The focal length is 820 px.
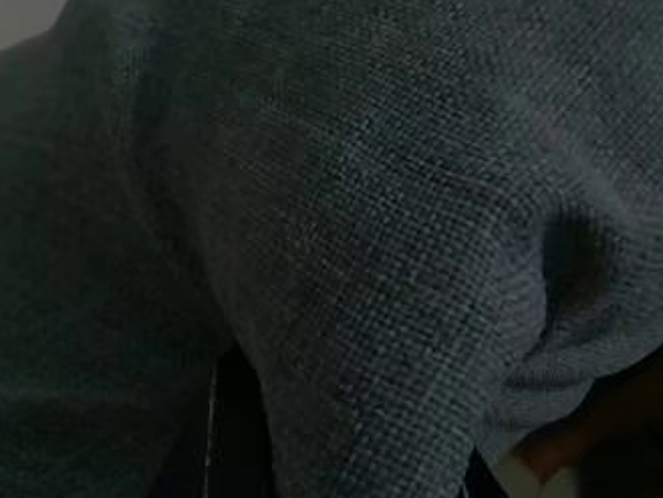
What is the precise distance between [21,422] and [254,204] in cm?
5.3

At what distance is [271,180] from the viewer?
3.37 inches

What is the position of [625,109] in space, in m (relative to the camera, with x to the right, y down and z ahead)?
(0.031, -0.015, 0.093)

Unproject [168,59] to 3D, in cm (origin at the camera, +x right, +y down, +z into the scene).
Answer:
(-2.3, -2.7, 11.5)

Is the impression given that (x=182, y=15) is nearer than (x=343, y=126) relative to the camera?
No

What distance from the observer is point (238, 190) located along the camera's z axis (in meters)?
0.090

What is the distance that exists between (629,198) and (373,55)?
0.031 m

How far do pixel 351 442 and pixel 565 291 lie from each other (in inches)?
1.30

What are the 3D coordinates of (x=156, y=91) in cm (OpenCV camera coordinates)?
(-2.5, -2.2, 11.4)

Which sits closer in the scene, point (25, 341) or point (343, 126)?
point (343, 126)

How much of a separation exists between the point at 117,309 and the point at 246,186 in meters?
0.039

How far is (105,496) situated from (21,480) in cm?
1.4

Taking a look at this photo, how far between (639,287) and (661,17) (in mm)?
32

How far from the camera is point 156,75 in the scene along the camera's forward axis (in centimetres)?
11.5

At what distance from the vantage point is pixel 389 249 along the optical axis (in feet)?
0.246

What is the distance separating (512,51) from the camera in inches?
3.51

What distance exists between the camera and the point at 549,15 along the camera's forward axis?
0.094m

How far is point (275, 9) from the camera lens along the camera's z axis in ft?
0.333

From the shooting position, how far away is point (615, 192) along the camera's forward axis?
8.9cm

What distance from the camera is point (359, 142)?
8.2 centimetres

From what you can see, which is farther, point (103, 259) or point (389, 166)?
point (103, 259)
